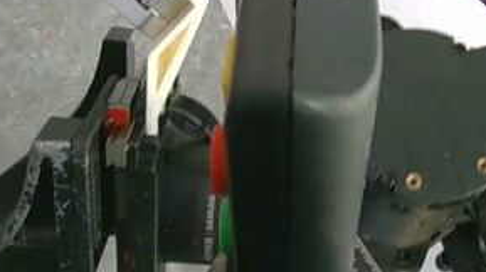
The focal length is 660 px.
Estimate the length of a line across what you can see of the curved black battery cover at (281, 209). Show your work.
True size ≈ 1.4 cm
Edges: (232, 205), (359, 216)
Apparent size = √((359 − 232)² + (216 − 205)²) = 127 px
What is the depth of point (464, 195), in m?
0.185
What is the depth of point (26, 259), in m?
0.219
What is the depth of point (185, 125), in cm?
25.9
